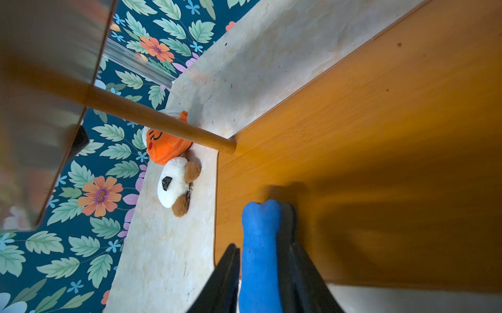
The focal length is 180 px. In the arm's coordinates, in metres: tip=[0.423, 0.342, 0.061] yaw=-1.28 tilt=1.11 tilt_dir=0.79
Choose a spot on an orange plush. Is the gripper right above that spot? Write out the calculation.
Orange plush: pixel (164, 146)
Going straight down, the gripper lands at: (277, 251)
Error right in the image ~ -0.214 m
Error up in the image ~ 0.135 m
Image right, in the arm's axes = (cos(yaw), sin(yaw)) = (cos(-1.28), sin(-1.28)) = (0.287, -0.958)
Image up, in the arm's axes = (-sin(yaw), cos(yaw)) = (0.958, 0.287)
Move = error right * image right + error up * image up = -0.214 * (0.287, -0.958) + 0.135 * (0.958, 0.287) = (0.068, 0.244) m
Goal = tip + move = (0.423, 0.342) + (0.068, 0.244) = (0.491, 0.586) m
Distance to move = sqrt(0.068**2 + 0.244**2) = 0.253 m
Lined up (within 0.02 m)? 0.253 >= 0.02, so no
